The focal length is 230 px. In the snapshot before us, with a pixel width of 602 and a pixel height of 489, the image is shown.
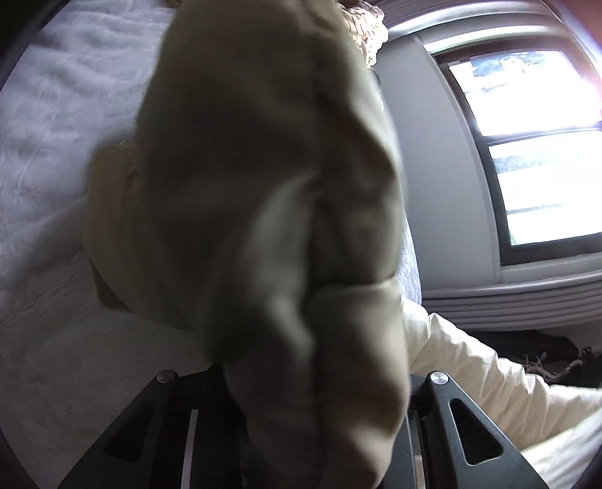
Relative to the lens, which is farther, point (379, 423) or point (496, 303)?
point (496, 303)

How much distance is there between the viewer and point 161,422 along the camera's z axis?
4.6 cm

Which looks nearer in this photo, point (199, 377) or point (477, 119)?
point (199, 377)

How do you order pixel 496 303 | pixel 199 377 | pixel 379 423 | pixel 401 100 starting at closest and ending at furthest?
pixel 379 423
pixel 199 377
pixel 496 303
pixel 401 100

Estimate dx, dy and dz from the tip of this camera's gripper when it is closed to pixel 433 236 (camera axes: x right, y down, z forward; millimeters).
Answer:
(670, -136, 925)

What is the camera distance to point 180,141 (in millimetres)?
52

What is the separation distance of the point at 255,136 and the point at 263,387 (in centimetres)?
6.6

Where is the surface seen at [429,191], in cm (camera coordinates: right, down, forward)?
(64.7, -33.0, 102.7)

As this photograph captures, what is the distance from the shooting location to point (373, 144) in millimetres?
52

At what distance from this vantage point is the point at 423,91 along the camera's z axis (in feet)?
2.99

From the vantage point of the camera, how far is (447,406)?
0.170 feet

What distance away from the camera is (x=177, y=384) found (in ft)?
0.22

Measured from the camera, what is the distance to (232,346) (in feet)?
0.20

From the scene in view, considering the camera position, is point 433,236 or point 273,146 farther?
point 433,236

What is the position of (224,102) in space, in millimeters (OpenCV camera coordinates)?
(-20, -39, 47)

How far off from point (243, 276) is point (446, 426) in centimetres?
7.3

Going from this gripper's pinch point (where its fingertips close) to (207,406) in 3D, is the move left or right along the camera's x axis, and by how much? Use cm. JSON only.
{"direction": "left", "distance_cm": 3.1}

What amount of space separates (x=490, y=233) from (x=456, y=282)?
31.7 centimetres

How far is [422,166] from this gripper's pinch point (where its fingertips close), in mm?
1197

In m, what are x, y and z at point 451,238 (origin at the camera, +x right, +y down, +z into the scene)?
(0.749, -0.088, 1.000)

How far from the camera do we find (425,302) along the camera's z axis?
1011mm

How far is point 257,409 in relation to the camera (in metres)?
0.06

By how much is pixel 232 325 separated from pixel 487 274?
4.176 ft

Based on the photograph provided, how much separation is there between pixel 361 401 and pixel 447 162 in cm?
124.3

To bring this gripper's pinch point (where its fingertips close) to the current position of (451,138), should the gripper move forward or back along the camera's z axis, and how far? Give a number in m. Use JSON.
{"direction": "forward", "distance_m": 0.761}

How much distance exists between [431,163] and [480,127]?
40.2cm

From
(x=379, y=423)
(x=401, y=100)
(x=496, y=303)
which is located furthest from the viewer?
(x=401, y=100)
